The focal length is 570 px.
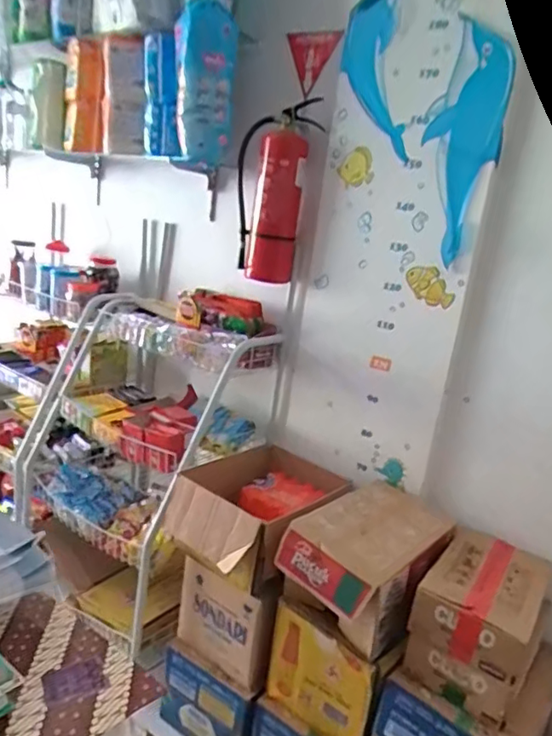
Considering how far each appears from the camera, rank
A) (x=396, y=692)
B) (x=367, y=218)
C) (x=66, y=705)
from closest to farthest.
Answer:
(x=66, y=705)
(x=396, y=692)
(x=367, y=218)

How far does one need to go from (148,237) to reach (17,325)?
64.5 cm

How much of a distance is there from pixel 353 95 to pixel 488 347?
31.81 inches

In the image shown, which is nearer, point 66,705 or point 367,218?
point 66,705

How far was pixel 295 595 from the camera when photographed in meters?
1.230

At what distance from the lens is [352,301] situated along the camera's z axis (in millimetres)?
1583

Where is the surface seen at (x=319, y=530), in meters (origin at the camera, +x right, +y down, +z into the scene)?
(0.095, 0.358, 1.251)

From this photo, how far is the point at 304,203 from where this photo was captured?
66.43 inches

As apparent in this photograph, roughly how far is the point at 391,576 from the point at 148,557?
65.2 cm

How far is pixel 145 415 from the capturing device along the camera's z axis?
5.635 feet

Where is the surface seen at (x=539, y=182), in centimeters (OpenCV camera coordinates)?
(64.8, -45.5, 139.3)

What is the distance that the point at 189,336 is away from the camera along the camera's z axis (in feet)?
5.402

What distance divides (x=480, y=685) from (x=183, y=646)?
2.394 feet

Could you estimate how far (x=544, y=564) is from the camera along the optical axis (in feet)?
4.282

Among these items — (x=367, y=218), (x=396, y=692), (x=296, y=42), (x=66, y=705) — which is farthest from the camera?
(x=296, y=42)

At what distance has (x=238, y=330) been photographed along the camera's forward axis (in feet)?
5.532

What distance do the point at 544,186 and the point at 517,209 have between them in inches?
3.14

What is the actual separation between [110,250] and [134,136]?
55.3 centimetres

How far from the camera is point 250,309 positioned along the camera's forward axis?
1.723m

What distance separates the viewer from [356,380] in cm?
158.4

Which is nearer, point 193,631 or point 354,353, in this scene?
point 193,631

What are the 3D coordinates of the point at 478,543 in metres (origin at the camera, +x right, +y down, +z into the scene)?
(0.483, 0.420, 1.354)

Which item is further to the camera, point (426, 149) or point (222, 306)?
point (222, 306)
